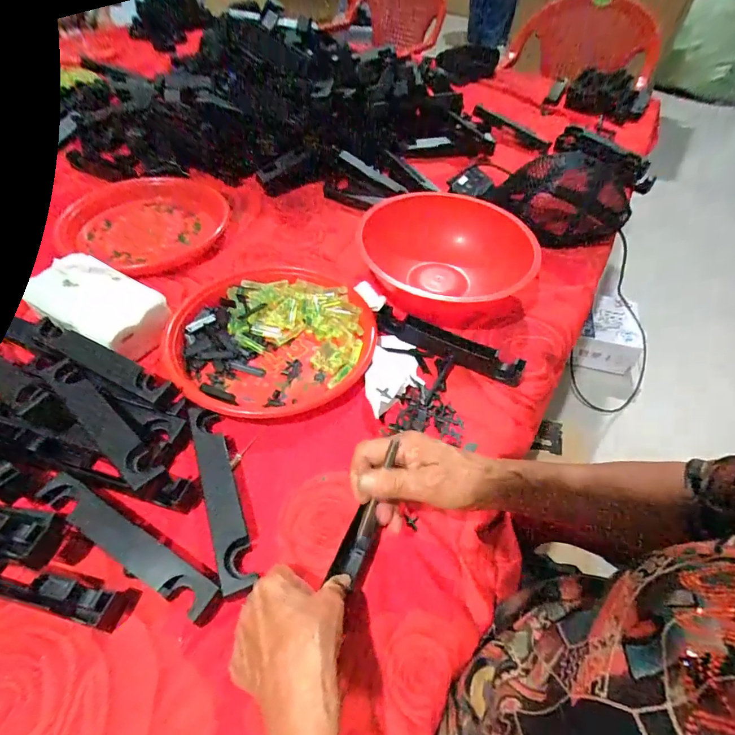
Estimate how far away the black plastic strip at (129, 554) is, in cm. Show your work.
Edges: (46, 483), (210, 607)
Physical size ~ 17.8 cm
Size in the image = sqrt((210 - 46)**2 + (607 - 483)**2) = 206 px
Focal length ~ 420 px
Depth = focal length * physical size / size in the image = 420 * 17.8 / 206 = 36.3 cm
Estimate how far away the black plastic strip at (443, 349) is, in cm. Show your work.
Edges: (376, 317), (521, 377)
Physical size ~ 19.9 cm
Size in the image = sqrt((521 - 376)**2 + (377 - 317)**2) = 157 px
Depth = focal length * physical size / size in the image = 420 * 19.9 / 157 = 53.2 cm
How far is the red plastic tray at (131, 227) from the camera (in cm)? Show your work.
Edges: (54, 242), (229, 213)
Physical size ~ 29.4 cm
Size in the image = sqrt((229 - 54)**2 + (242 - 213)**2) = 177 px
Depth = focal length * physical size / size in the image = 420 * 29.4 / 177 = 69.8 cm
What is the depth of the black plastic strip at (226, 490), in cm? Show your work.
Edges: (206, 410), (241, 593)
Physical size ~ 17.7 cm
Size in the image = sqrt((241 - 206)**2 + (593 - 410)**2) = 186 px
Depth = focal length * physical size / size in the image = 420 * 17.7 / 186 = 40.0 cm
